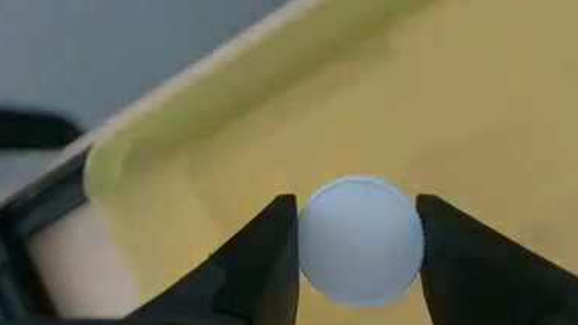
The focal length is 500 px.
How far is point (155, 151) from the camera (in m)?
0.223
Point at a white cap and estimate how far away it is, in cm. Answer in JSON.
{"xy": [361, 230], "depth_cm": 9.7}
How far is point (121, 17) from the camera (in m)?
1.161
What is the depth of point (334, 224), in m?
0.098
